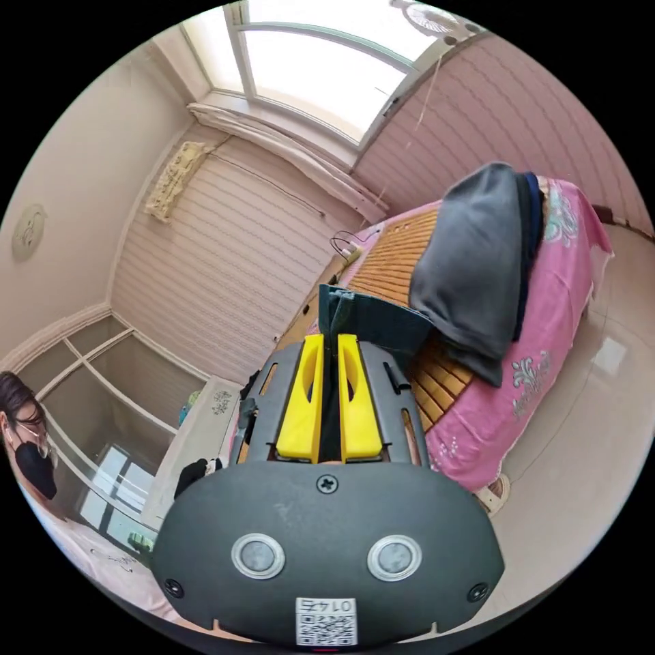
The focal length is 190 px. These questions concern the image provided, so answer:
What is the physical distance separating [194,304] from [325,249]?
170.6cm

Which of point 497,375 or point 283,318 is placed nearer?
point 497,375

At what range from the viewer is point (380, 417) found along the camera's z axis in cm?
6.7

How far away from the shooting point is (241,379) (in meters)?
2.46

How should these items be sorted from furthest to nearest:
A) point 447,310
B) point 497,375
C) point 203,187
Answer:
point 203,187, point 447,310, point 497,375

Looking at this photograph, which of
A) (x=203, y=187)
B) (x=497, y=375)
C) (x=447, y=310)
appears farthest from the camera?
(x=203, y=187)

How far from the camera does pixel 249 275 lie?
2.01 metres

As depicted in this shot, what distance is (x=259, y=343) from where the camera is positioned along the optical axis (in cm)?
233.0

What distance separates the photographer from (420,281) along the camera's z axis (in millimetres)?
361

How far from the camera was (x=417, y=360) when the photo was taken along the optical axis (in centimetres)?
35.5

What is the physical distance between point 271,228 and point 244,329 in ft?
4.05

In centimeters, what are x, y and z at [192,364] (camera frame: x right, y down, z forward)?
(-188.5, 40.7, 225.3)

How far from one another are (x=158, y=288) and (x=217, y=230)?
107.7cm

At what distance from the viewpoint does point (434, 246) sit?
0.33 m

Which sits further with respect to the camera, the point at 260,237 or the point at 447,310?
the point at 260,237

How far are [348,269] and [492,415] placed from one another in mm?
1135

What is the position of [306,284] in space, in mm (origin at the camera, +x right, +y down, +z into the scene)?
(-264, -578, 2154)

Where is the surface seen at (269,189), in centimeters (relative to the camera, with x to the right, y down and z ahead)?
(-63.9, -156.5, 167.1)

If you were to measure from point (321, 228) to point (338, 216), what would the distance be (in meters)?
0.23

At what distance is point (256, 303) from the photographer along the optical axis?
2.15 m

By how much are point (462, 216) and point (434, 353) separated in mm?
256

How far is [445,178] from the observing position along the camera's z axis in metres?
0.89

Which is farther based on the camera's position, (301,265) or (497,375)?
(301,265)
